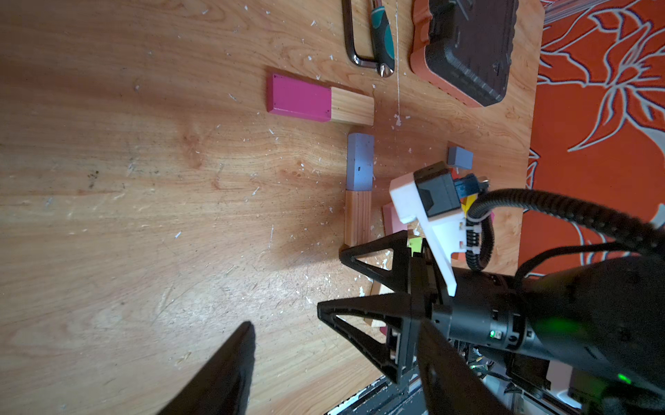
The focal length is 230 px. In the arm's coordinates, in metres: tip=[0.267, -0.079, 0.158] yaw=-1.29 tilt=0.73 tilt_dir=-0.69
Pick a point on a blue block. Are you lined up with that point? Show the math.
Blue block: pixel (361, 141)
Going straight down, the gripper lands at: (243, 251)
Error right in the image ≈ 0.124 m
Error up in the image ≈ 0.098 m
Image right, in the arm's axes = (cos(yaw), sin(yaw)) = (cos(-1.29), sin(-1.29)) = (0.277, -0.961)
Image up, in the arm's axes = (-sin(yaw), cos(yaw)) = (0.961, 0.277)
Move = error right * image right + error up * image up = 0.124 * (0.277, -0.961) + 0.098 * (0.961, 0.277) = (0.129, -0.092) m
New position = tip + move = (0.267, -0.079) + (0.129, -0.092) = (0.396, -0.171) m
Length of the move = sqrt(0.129^2 + (-0.092)^2) = 0.158 m
Lined up (within 0.02 m)? 0.158 >= 0.02, so no
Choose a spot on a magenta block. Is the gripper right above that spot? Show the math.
Magenta block: pixel (296, 98)
Going straight down, the gripper lands at: (243, 251)
Error right in the image ≈ 0.045 m
Error up in the image ≈ 0.127 m
Image right, in the arm's axes = (cos(yaw), sin(yaw)) = (cos(-1.29), sin(-1.29)) = (0.277, -0.961)
Image up, in the arm's axes = (-sin(yaw), cos(yaw)) = (0.961, 0.277)
Move = error right * image right + error up * image up = 0.045 * (0.277, -0.961) + 0.127 * (0.961, 0.277) = (0.135, -0.008) m
New position = tip + move = (0.267, -0.079) + (0.135, -0.008) = (0.402, -0.087) m
Length of the move = sqrt(0.135^2 + (-0.008)^2) = 0.135 m
Lined up (within 0.02 m)? 0.135 >= 0.02, so no
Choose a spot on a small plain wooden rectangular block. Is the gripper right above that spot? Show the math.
Small plain wooden rectangular block: pixel (358, 199)
Going straight down, the gripper lands at: (243, 251)
Error right in the image ≈ 0.123 m
Error up in the image ≈ 0.038 m
Image right, in the arm's axes = (cos(yaw), sin(yaw)) = (cos(-1.29), sin(-1.29)) = (0.277, -0.961)
Image up, in the arm's axes = (-sin(yaw), cos(yaw)) = (0.961, 0.277)
Move = error right * image right + error up * image up = 0.123 * (0.277, -0.961) + 0.038 * (0.961, 0.277) = (0.071, -0.108) m
New position = tip + move = (0.267, -0.079) + (0.071, -0.108) = (0.338, -0.187) m
Length of the move = sqrt(0.071^2 + (-0.108)^2) = 0.129 m
Lined up (within 0.02 m)? 0.129 >= 0.02, so no
